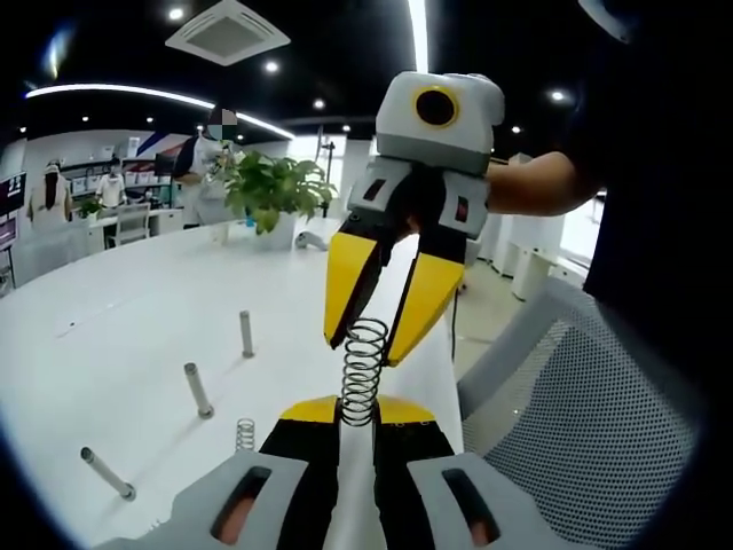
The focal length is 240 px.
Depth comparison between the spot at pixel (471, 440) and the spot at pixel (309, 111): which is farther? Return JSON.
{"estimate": "spot at pixel (309, 111)"}
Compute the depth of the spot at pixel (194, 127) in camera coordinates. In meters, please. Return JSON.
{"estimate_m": 3.47}
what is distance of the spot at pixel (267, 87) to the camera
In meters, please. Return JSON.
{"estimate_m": 2.98}
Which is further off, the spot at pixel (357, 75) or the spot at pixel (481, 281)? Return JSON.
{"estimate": "spot at pixel (481, 281)"}
